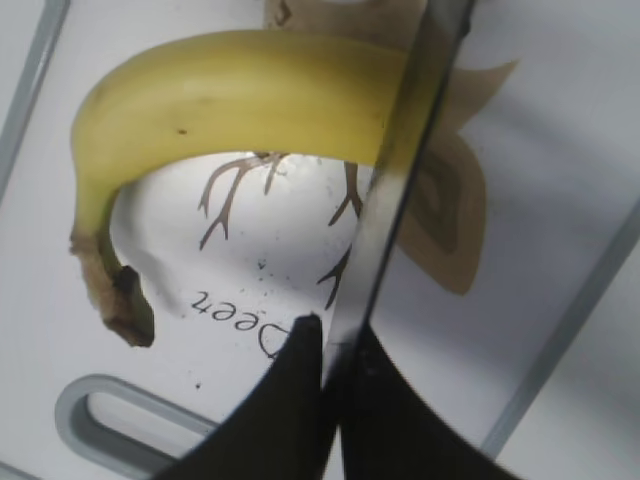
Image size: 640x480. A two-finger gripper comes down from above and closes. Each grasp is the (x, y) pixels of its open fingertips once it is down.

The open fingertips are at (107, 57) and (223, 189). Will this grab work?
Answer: Yes

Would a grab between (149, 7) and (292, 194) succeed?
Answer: Yes

